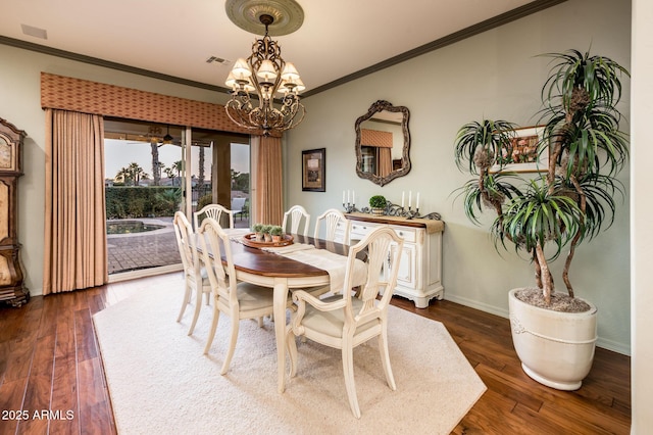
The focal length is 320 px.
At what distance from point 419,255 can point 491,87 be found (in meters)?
1.76

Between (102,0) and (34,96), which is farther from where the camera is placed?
(34,96)

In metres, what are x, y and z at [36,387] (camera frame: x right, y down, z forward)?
(-1.80, 1.05, 1.96)

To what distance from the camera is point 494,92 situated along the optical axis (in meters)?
3.00

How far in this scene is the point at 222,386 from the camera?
1.97 meters

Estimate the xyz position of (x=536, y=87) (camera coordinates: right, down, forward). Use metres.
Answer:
(1.82, -1.13, 2.73)

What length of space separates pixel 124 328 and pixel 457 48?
4.15 meters

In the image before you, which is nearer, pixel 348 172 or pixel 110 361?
pixel 110 361

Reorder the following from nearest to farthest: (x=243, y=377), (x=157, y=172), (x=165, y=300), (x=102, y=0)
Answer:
(x=243, y=377) → (x=102, y=0) → (x=165, y=300) → (x=157, y=172)

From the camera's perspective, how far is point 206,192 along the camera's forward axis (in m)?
4.88

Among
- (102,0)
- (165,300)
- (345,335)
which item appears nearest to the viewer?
(345,335)

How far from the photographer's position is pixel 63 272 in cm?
364

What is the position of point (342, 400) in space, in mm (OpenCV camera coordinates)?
(93, 1073, 1848)

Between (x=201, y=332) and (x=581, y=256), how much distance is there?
126 inches

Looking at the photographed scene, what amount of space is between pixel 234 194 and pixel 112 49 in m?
2.41

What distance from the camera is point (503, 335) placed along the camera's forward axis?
2.67 metres

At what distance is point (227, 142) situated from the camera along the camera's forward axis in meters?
5.09

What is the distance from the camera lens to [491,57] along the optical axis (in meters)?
3.02

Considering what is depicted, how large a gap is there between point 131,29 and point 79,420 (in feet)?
10.8

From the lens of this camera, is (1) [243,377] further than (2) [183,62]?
No

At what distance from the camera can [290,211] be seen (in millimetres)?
3506

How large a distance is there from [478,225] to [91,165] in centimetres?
445

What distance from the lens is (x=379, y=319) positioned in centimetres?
198
